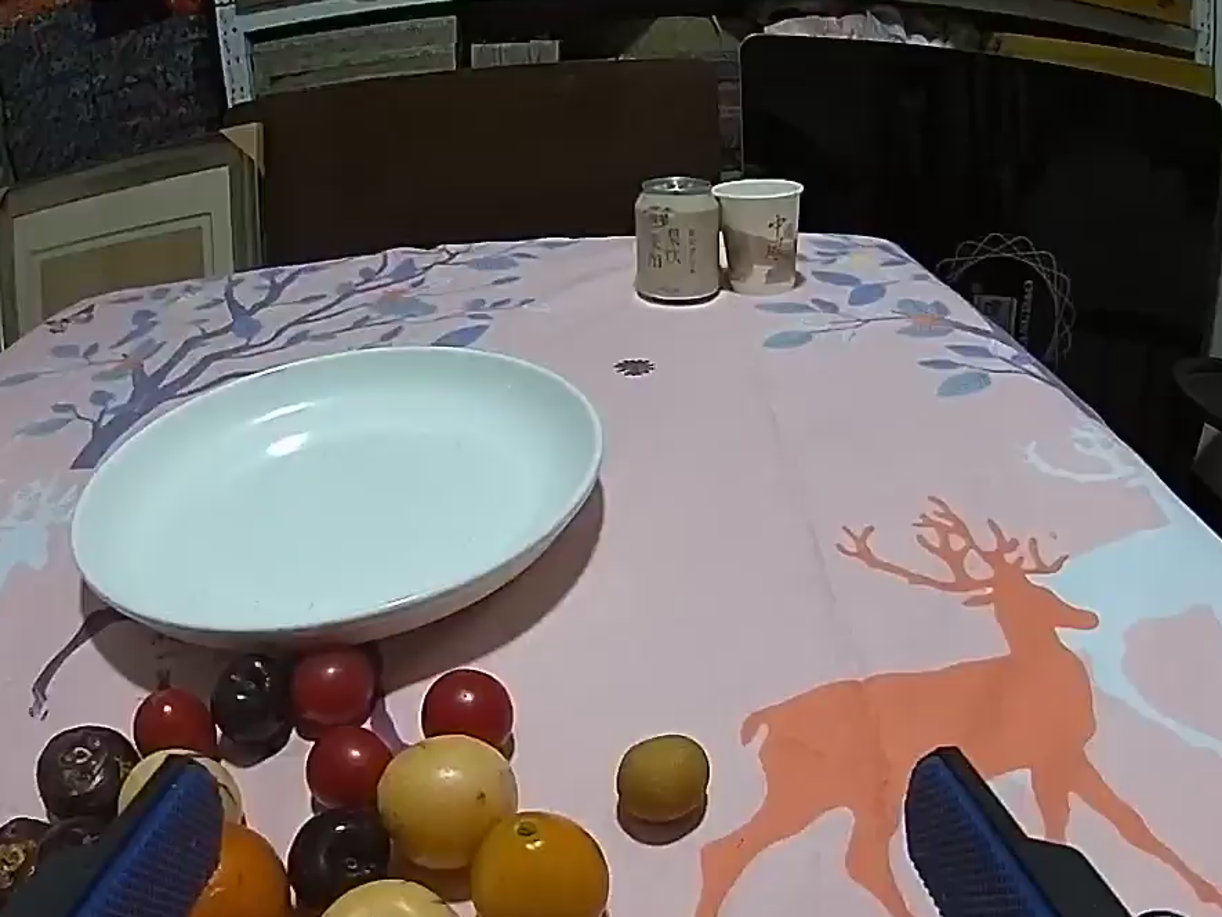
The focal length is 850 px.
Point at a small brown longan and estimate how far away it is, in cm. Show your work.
Position in the image: (662, 778)
Endpoints: (616, 779), (710, 779)
Apparent size = 710 - 616 = 94 px
Real size ~ 2.8 cm
Depth = focal length * real size / apparent size = 850 * 2.8 / 94 = 25.3 cm
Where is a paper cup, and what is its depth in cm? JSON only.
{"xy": [758, 232], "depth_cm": 62.2}
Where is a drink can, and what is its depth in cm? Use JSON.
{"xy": [675, 239], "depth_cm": 61.6}
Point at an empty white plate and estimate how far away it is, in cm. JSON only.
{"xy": [344, 499], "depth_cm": 41.3}
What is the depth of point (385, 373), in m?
0.49
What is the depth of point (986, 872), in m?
0.08
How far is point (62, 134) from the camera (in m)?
1.45
